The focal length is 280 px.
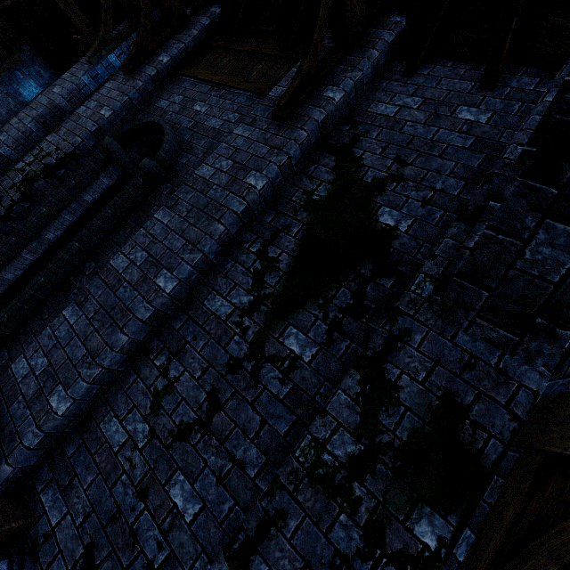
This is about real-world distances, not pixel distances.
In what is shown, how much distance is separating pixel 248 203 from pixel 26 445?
3.16m

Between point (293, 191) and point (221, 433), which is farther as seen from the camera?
point (293, 191)

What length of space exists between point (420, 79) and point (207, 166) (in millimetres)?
2860

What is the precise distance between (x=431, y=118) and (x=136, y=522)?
490cm

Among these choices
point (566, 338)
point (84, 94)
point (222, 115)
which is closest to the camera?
point (566, 338)

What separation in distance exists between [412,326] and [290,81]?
3.58 m

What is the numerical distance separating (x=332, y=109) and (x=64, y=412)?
4.35m

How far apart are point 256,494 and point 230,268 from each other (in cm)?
208

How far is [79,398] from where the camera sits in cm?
277

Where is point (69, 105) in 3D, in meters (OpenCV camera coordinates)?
(-4.63, -3.86, 6.14)

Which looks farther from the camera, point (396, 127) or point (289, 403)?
point (396, 127)

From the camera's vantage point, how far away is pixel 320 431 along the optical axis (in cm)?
198

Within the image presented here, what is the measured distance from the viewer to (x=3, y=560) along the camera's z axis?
2432 mm

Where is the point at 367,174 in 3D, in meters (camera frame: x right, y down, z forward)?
(0.92, -1.23, 3.17)

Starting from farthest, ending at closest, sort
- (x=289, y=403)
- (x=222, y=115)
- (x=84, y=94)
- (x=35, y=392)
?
1. (x=84, y=94)
2. (x=222, y=115)
3. (x=35, y=392)
4. (x=289, y=403)

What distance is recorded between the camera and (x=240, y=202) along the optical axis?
10.3 ft

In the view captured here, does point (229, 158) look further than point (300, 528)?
Yes

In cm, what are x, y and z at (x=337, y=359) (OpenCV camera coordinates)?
(44, 63, 243)

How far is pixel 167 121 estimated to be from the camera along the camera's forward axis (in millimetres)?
4836

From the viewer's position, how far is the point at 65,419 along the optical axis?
276cm

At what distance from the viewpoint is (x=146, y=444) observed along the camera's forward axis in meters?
2.60

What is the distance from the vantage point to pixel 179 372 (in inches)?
110

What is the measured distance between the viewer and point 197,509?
7.41 feet
